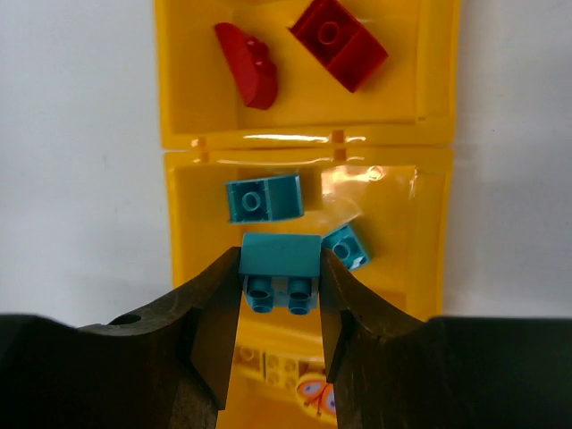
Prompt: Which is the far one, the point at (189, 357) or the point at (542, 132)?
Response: The point at (542, 132)

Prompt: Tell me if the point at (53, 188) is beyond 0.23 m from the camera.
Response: Yes

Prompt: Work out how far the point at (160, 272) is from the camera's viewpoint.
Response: 0.358 m

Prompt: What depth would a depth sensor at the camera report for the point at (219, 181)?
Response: 0.262 m

